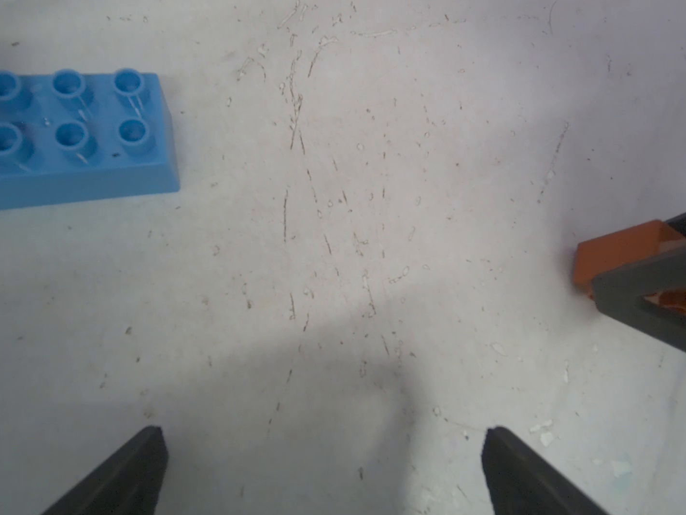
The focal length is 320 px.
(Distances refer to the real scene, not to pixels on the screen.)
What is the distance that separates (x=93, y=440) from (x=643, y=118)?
299 millimetres

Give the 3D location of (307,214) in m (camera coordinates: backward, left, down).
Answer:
(-0.127, 0.014, -0.016)

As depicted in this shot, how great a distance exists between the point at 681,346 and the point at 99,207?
205 millimetres

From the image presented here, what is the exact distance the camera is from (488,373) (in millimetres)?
131

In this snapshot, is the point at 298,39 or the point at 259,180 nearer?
the point at 259,180

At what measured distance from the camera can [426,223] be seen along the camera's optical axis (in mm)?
141

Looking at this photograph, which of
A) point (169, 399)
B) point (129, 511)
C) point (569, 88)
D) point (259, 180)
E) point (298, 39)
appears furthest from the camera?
point (569, 88)

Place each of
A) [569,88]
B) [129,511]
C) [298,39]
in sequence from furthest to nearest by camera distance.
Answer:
1. [569,88]
2. [298,39]
3. [129,511]

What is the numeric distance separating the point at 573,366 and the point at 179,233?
167 millimetres

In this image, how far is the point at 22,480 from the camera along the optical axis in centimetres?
8.5

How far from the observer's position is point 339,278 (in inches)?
4.90

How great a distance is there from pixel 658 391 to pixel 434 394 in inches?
4.36

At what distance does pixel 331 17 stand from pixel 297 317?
0.438 feet

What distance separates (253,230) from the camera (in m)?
0.12

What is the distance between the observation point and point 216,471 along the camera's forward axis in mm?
98

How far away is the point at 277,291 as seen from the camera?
0.12 meters

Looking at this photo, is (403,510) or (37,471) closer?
(37,471)

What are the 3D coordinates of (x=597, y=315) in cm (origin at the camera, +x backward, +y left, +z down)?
(-15.3, -11.5, 2.5)

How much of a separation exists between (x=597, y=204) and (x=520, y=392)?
10.3 centimetres

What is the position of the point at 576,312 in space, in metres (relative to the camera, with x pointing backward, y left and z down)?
(-0.150, -0.104, 0.023)

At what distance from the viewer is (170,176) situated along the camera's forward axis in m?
0.11

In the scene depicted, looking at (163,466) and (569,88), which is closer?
(163,466)

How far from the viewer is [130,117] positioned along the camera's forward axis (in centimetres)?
9.4
